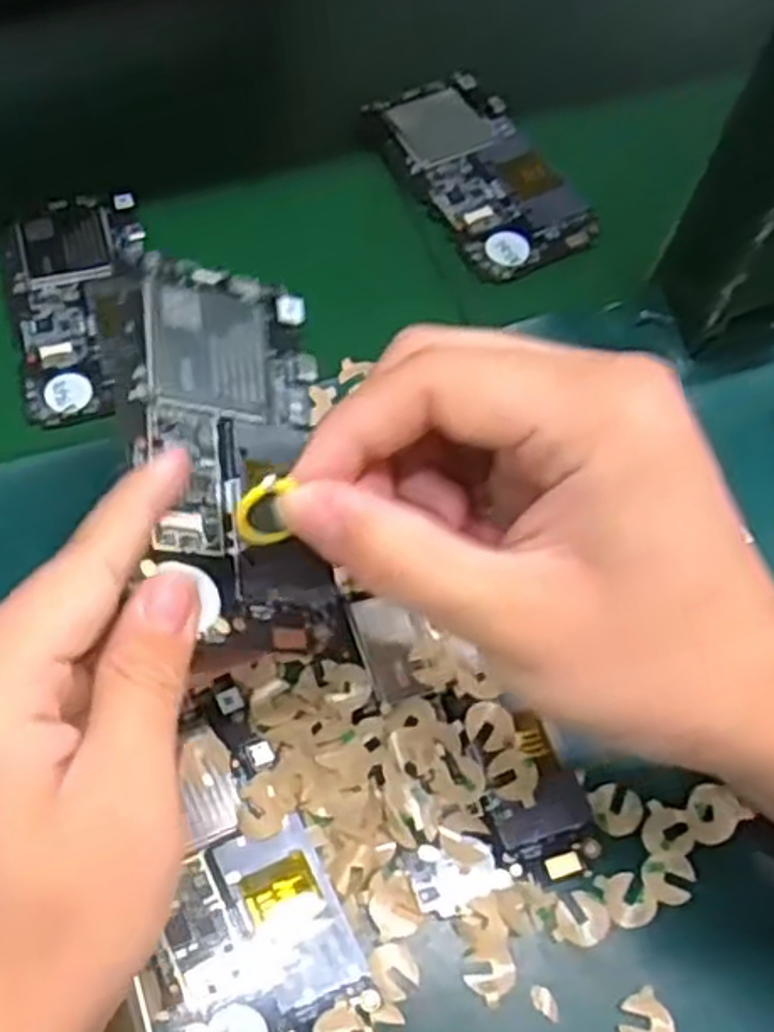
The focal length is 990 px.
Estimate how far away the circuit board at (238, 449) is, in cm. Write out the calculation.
Edges: (200, 269), (248, 649)
Physical size ~ 11.6 cm
Apparent size = sqrt((248 - 200)**2 + (649 - 269)**2) = 383 px
Depth = focal length * physical size / apparent size = 990 * 11.6 / 383 = 30.0 cm
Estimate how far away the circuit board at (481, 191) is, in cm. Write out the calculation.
Edges: (412, 90), (550, 264)
Physical size ~ 10.7 cm
Apparent size = sqrt((550 - 412)**2 + (264 - 90)**2) = 222 px
Depth = focal length * physical size / apparent size = 990 * 10.7 / 222 = 47.7 cm
